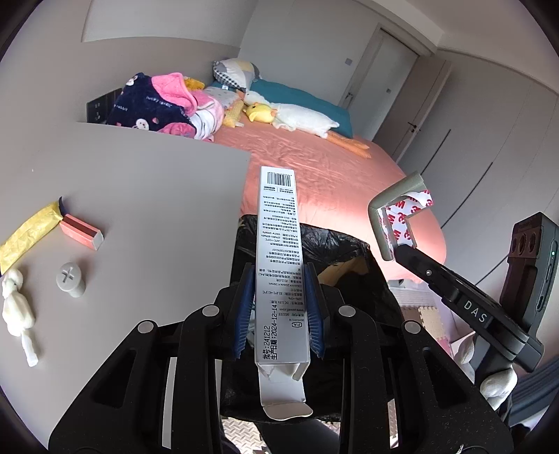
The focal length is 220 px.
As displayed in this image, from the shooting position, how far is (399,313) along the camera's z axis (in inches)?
14.11

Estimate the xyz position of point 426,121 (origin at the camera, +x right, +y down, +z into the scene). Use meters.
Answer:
(1.898, -1.323, 2.094)

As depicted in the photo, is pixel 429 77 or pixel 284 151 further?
pixel 429 77

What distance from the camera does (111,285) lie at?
0.162 meters

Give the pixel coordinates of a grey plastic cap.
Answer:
(70, 279)

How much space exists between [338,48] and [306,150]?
83.30 inches

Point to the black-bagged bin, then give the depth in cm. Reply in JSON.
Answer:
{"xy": [335, 251], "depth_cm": 50.1}

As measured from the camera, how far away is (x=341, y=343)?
6.7 cm

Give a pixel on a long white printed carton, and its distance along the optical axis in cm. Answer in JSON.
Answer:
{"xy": [278, 251], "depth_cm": 12.0}

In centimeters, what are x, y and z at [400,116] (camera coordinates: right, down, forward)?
(171.8, -152.1, 246.0)

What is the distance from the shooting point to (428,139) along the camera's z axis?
2.069 meters

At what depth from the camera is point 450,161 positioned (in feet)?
5.713

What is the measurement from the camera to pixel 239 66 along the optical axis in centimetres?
148.9

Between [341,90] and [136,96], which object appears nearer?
[136,96]

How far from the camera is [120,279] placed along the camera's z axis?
171mm

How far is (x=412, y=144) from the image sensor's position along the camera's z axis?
7.689ft

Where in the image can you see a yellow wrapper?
(24, 234)

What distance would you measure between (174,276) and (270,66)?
2.935 meters

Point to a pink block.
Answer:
(80, 232)

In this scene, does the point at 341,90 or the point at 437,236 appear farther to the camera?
the point at 341,90

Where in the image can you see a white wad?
(16, 307)

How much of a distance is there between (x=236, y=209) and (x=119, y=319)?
0.214 meters

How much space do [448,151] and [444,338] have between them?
6.291 feet
